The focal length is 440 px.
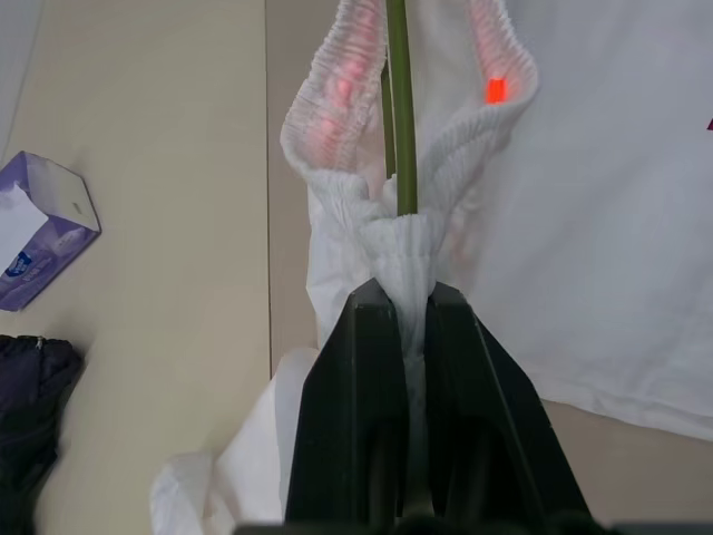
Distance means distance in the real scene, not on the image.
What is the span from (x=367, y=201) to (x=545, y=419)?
0.05 meters

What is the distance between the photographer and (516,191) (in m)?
0.23

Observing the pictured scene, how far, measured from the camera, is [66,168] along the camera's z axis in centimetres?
48.2

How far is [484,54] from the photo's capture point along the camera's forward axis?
0.12 meters

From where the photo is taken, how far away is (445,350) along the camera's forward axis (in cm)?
6.6

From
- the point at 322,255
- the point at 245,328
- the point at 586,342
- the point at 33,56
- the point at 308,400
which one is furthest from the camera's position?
the point at 33,56

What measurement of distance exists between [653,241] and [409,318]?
19.3cm

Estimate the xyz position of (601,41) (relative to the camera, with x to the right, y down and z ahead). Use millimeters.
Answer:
(135, -126, 241)

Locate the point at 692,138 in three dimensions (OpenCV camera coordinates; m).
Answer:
(0.167, -0.065, 0.216)

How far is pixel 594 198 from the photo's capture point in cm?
22.4

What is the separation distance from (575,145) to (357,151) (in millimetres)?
159

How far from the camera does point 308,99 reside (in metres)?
0.13

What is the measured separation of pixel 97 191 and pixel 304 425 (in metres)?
0.47

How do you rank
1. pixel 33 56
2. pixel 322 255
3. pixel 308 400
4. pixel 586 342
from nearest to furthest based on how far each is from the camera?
pixel 308 400 < pixel 322 255 < pixel 586 342 < pixel 33 56

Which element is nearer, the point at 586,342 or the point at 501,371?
the point at 501,371

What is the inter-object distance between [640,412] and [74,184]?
500 mm

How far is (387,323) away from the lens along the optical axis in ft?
0.23

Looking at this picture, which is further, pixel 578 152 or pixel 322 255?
pixel 578 152

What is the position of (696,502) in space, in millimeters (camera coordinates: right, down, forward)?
(140, 96, 179)

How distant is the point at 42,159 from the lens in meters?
0.42

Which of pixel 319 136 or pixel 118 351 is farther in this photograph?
pixel 118 351

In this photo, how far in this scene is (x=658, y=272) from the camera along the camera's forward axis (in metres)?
0.21

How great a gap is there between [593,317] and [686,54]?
14.6 centimetres
